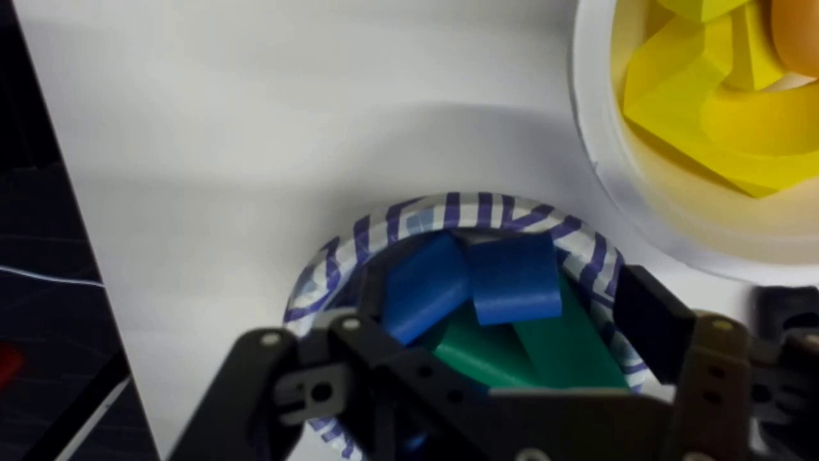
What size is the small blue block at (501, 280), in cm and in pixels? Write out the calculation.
True size ≈ 3.0 cm
Edge pixels: (471, 285), (558, 273)
Size in pixels = √((558 − 471)² + (285 − 273)²) = 88 px
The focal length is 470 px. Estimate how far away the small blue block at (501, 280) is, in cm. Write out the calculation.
Distance = focal length × true size / size in pixels = 470 × 3.0 / 88 = 16.0 cm
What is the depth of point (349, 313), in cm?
12.1
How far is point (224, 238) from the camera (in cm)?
20.8
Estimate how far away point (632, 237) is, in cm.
20.2
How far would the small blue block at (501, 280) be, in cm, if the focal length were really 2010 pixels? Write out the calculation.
Distance = focal length × true size / size in pixels = 2010 × 3.0 / 88 = 68.5 cm
